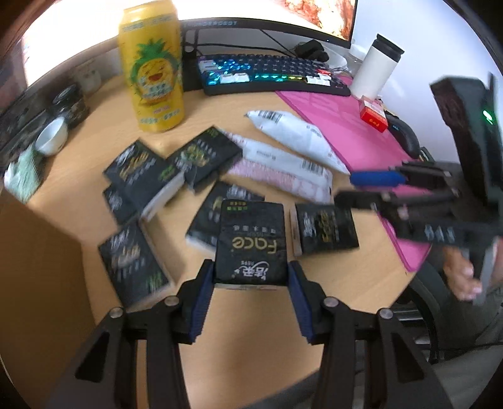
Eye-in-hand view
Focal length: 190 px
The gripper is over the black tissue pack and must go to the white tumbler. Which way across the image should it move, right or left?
right
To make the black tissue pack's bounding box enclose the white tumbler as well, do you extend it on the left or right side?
right
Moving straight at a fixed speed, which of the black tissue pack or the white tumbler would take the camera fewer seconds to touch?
the black tissue pack
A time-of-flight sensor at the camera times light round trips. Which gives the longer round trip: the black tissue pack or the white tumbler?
the white tumbler
